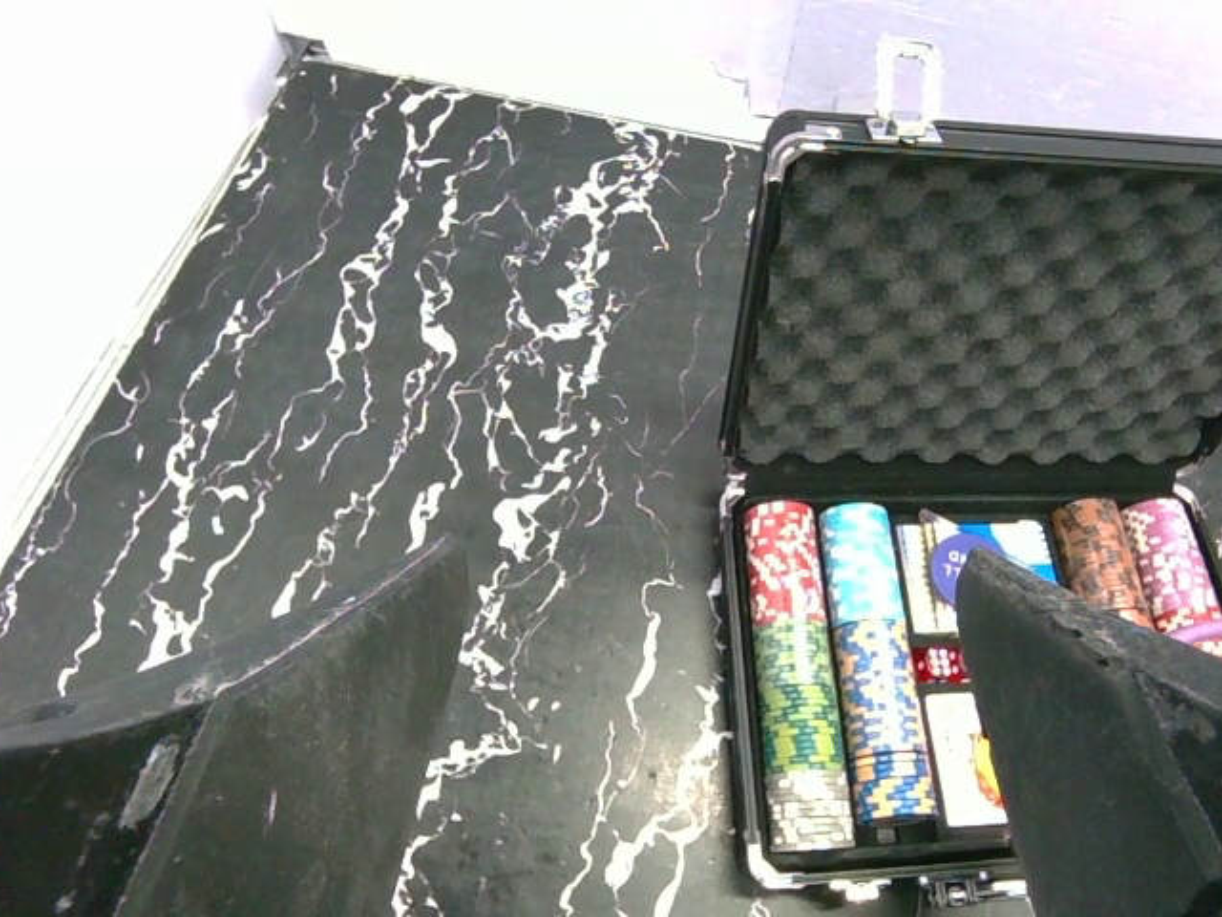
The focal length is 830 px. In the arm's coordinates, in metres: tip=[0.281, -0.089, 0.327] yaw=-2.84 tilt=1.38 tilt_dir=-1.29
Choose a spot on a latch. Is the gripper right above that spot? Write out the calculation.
Latch: pixel (894, 125)
Going straight down, the gripper lands at: (631, 795)
Offset right in the picture ~ 0.079 m
Offset up in the picture ~ 0.213 m
Picture right, in the arm's axes = (cos(yaw), sin(yaw)) = (cos(-2.84), sin(-2.84)) = (-0.955, -0.297)
Picture up, in the arm's axes = (-sin(yaw), cos(yaw)) = (0.297, -0.955)
Move = offset right * picture right + offset up * picture up = 0.079 * (-0.955, -0.297) + 0.213 * (0.297, -0.955) = (-0.012, -0.227) m
Target = tip + move = (0.281, -0.089) + (-0.012, -0.227) = (0.269, -0.316) m
Distance to move = sqrt((-0.012)**2 + (-0.227)**2) = 0.227 m
Lined up (within 0.02 m)? 0.227 >= 0.02, so no
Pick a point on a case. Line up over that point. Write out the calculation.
Case: pixel (1035, 297)
Going straight down, the gripper lands at: (631, 795)
Offset right in the picture ~ 0.176 m
Offset up in the picture ~ 0.208 m
Picture right, in the arm's axes = (cos(yaw), sin(yaw)) = (cos(-2.84), sin(-2.84)) = (-0.955, -0.297)
Picture up, in the arm's axes = (-sin(yaw), cos(yaw)) = (0.297, -0.955)
Move = offset right * picture right + offset up * picture up = 0.176 * (-0.955, -0.297) + 0.208 * (0.297, -0.955) = (-0.106, -0.251) m
Target = tip + move = (0.281, -0.089) + (-0.106, -0.251) = (0.175, -0.340) m
Distance to move = sqrt((-0.106)**2 + (-0.251)**2) = 0.272 m
Already lined up (within 0.02 m)? 0.272 >= 0.02, so no
